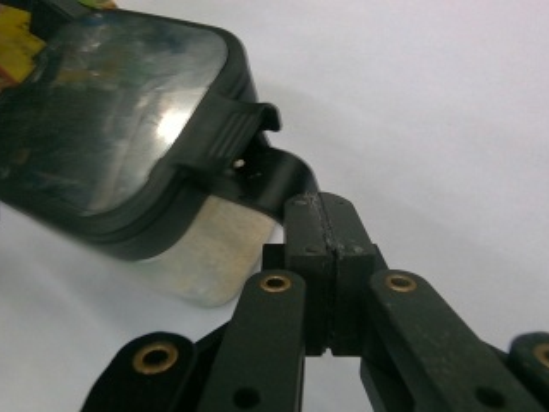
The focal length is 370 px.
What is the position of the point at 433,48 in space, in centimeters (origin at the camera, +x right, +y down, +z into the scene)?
(9.0, -8.9, 20.8)

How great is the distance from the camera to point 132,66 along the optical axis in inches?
4.54

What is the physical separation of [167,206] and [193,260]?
2.94 inches

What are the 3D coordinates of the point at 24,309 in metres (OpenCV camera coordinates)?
(-0.121, 0.050, 0.182)

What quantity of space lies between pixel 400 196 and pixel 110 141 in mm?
122

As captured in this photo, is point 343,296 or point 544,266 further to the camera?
point 544,266

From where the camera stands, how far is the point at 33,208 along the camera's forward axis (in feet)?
0.328

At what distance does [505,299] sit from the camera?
0.457 ft

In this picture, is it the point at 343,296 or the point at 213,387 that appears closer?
the point at 213,387

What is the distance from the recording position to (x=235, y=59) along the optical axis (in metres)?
0.110

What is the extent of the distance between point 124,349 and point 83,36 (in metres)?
0.112

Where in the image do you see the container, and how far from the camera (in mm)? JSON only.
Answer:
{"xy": [103, 112], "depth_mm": 110}

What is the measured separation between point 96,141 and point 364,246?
0.258 ft

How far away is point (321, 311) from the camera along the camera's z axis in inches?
3.14

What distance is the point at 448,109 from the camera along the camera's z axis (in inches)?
7.34

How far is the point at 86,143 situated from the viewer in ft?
0.347

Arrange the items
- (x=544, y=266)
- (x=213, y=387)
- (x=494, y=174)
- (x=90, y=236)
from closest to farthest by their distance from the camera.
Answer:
(x=213, y=387)
(x=90, y=236)
(x=544, y=266)
(x=494, y=174)

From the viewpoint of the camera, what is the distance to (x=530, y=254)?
145mm
